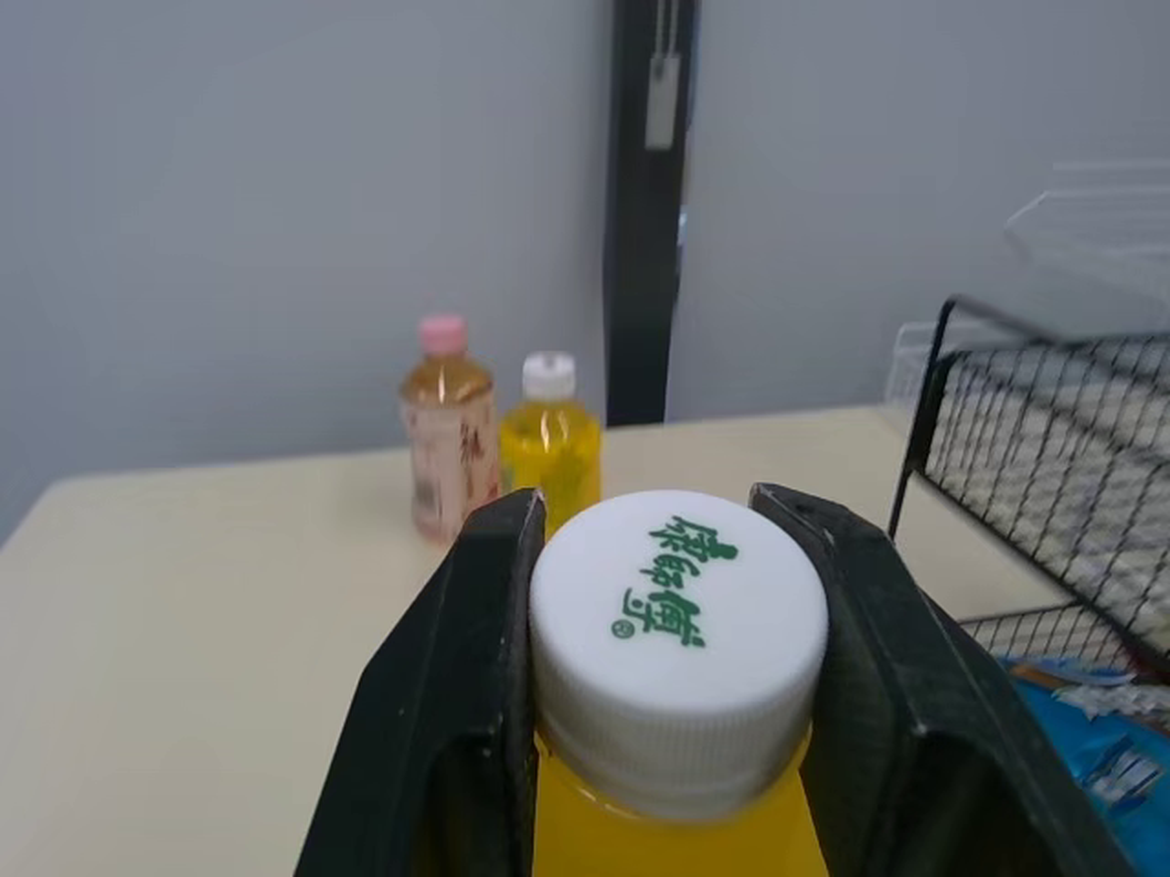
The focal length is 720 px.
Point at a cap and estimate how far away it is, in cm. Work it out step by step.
Position in the image: (680, 620)
Opposite edges: (679, 492), (679, 819)
Size in pixels = 819 - 492 = 327 px
Physical size ≈ 3.4 cm
Depth = focal length × physical size / size in pixels = 720 × 3.4 / 327 = 7.5 cm
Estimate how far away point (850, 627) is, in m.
0.067
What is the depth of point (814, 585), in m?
0.074
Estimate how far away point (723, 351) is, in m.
0.695
